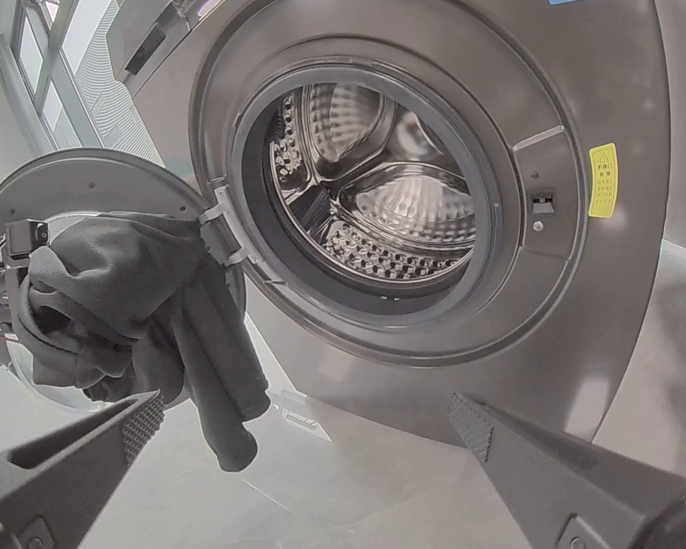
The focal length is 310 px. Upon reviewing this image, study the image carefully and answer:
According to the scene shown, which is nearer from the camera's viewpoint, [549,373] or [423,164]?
[549,373]

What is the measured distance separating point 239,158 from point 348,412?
0.543 metres

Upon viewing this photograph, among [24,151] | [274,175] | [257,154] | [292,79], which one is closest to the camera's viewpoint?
[292,79]

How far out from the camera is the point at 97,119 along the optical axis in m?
1.718

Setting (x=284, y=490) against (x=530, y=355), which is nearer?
(x=530, y=355)

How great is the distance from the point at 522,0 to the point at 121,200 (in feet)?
1.473

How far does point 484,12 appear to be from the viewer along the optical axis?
0.483ft

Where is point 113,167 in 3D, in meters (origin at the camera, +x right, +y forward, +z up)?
(-0.288, 0.308, 0.131)

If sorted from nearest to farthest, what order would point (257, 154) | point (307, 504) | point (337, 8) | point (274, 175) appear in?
1. point (337, 8)
2. point (257, 154)
3. point (274, 175)
4. point (307, 504)

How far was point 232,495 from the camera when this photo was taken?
529 millimetres

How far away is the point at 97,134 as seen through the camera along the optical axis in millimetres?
1856

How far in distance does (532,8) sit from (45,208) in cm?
53.1

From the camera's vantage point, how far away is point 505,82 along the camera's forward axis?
17.4 cm

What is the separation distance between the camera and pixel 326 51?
216 millimetres

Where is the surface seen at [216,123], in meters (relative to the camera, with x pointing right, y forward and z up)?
(-0.149, 0.322, 0.181)

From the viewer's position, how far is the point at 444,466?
485mm

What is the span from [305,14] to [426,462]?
0.645m

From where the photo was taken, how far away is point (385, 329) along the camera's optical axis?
400 millimetres

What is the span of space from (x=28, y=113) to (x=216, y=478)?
3.940 m

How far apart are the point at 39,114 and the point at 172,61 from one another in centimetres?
380.5

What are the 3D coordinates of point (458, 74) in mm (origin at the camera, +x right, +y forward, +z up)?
(86, 187, 138)

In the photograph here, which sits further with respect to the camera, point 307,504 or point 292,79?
point 307,504

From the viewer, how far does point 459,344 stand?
0.351 meters
